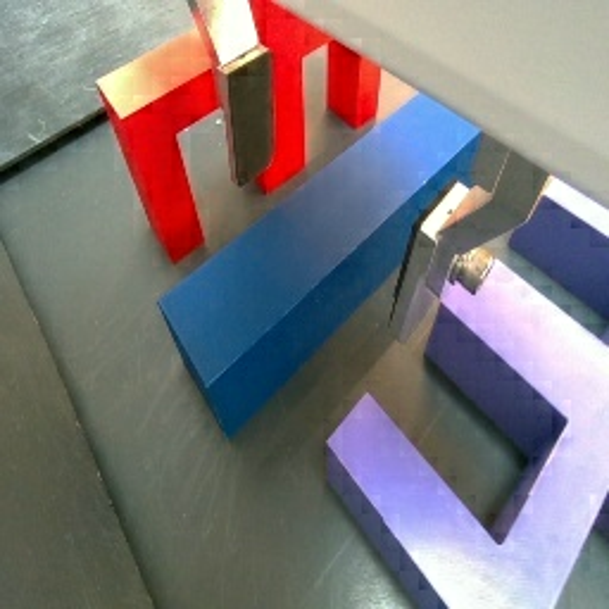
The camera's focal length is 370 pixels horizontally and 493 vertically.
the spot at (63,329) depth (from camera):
0.187 m
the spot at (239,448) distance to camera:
0.155 m
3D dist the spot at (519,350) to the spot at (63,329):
0.206 m
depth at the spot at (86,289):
0.198 m
